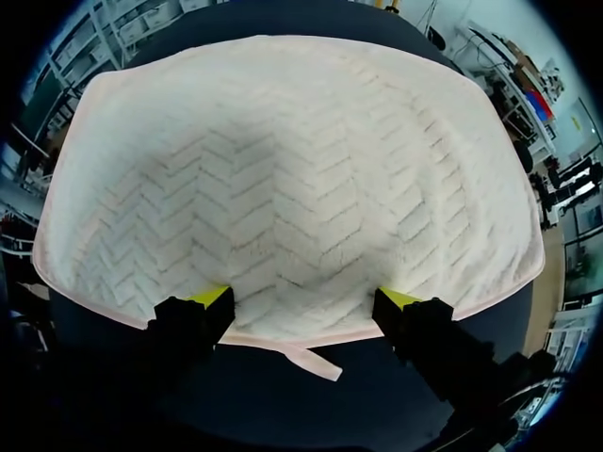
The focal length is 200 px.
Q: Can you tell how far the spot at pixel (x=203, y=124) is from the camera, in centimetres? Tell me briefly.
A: The estimated depth of the spot at pixel (x=203, y=124) from the camera is 12.8 centimetres.
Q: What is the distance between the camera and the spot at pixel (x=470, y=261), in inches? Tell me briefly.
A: Relative to the camera, the spot at pixel (x=470, y=261) sits at a depth of 4.6 inches.
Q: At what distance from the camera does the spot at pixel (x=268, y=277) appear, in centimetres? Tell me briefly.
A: In this image, the depth of the spot at pixel (x=268, y=277) is roughly 10.7 centimetres.
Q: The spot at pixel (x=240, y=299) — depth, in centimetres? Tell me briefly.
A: The spot at pixel (x=240, y=299) lies at roughly 10.3 centimetres from the camera.
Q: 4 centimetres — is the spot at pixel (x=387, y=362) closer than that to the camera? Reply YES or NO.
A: NO
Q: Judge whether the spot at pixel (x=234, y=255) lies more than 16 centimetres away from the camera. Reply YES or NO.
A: NO
